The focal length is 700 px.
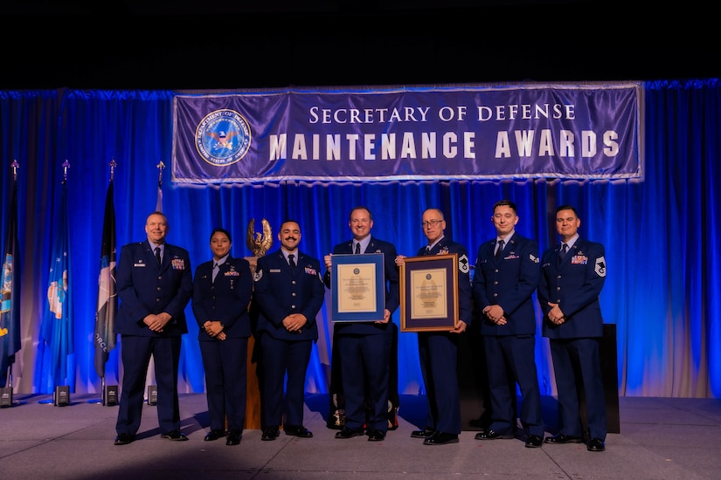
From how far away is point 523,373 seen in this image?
4.41 meters

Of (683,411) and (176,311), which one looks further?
(683,411)

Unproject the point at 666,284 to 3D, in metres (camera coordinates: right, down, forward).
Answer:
(3.07, 0.44, 7.06)

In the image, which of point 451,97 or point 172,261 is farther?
point 451,97

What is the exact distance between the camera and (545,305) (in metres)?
4.54

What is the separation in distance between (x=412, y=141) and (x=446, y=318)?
10.5 feet

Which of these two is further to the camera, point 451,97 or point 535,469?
point 451,97

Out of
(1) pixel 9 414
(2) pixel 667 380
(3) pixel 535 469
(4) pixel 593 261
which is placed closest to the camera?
(3) pixel 535 469

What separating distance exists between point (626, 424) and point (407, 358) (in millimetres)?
2493

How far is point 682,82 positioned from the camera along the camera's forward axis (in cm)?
723

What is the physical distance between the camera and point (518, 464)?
150 inches

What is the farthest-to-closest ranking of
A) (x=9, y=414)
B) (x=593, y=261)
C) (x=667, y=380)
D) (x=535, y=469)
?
(x=667, y=380), (x=9, y=414), (x=593, y=261), (x=535, y=469)

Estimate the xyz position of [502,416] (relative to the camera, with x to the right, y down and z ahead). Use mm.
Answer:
(912, 1140, 4535)

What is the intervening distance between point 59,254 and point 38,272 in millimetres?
530

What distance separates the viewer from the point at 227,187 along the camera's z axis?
7527 mm

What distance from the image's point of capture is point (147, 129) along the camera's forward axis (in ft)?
25.2

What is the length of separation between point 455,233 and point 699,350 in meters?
2.66

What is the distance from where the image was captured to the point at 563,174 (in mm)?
7086

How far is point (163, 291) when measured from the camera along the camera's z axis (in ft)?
15.0

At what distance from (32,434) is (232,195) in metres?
3.34

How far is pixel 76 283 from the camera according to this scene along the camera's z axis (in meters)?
7.49

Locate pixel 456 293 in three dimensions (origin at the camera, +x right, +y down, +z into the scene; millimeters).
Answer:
(597, 334, 4375)

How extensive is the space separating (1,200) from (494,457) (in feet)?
20.1
